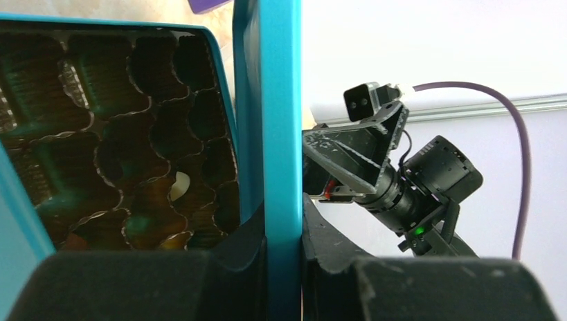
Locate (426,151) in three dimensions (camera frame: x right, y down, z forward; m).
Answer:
(0.161, -0.011, 0.335)

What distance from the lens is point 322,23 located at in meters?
0.73

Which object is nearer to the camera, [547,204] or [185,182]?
[185,182]

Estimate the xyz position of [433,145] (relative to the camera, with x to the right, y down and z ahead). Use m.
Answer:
(0.167, -0.017, 0.332)

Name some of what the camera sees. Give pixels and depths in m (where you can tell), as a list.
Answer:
- lid (283, 119): 0.085 m
- dark brown insert (106, 147)

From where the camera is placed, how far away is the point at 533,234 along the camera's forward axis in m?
0.76

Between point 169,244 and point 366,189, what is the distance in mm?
161

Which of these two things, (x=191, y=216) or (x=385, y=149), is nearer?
(x=191, y=216)

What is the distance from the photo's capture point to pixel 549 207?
764 millimetres

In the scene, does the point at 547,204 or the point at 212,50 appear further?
the point at 547,204

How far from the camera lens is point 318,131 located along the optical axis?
248 mm

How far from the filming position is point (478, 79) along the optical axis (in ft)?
2.52

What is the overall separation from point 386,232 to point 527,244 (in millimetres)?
357

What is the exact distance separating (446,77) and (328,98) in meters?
0.31

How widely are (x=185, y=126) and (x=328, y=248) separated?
0.18 metres

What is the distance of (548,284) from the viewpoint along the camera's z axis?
2.429 ft

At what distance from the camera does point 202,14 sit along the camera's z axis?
343 millimetres

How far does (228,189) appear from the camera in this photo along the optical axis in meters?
0.26
